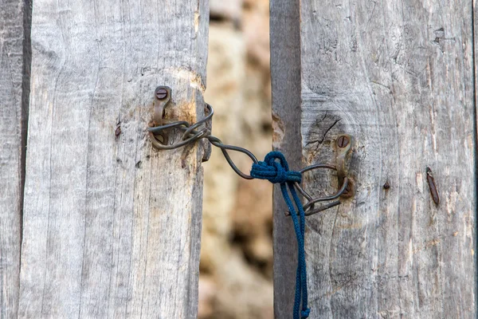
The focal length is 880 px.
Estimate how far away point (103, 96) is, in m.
0.673
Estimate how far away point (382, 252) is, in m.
0.690
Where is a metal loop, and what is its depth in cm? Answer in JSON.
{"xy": [206, 134], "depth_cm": 65.9}
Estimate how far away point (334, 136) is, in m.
0.702
